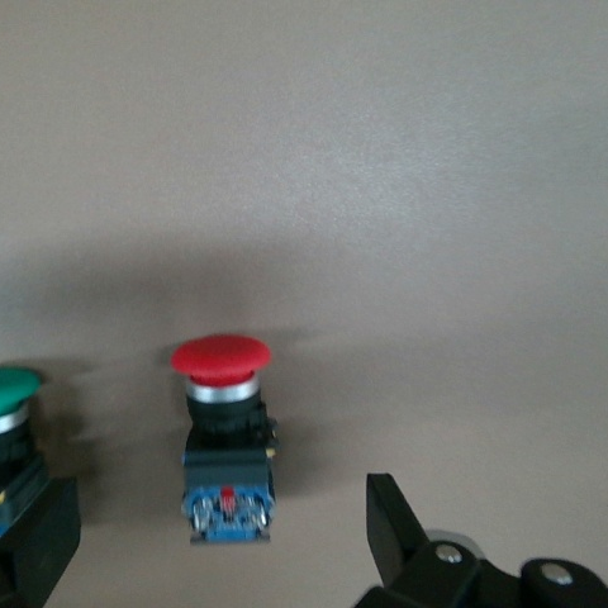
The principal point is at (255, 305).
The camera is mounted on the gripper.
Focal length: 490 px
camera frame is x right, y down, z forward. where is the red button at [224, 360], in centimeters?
[-1.2, 2.1, 18.8]

